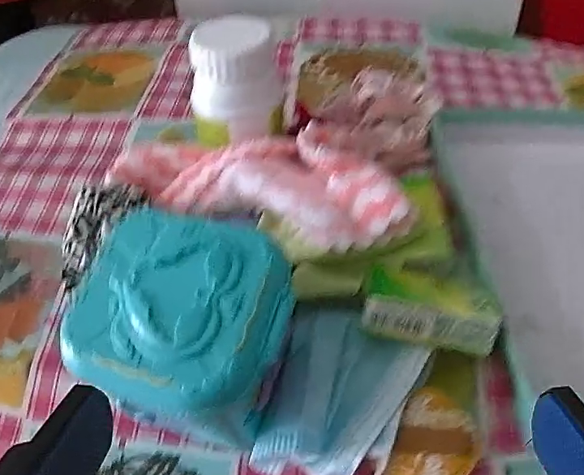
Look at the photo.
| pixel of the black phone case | not in frame |
| depth to the point at <491, 417> | 223 millimeters |
| which farther the white-capped bottle vs the point at <246, 439> | the white-capped bottle |
| blue face mask (x, y) | <338, 389> |
| teal plastic case pixel | <180, 312> |
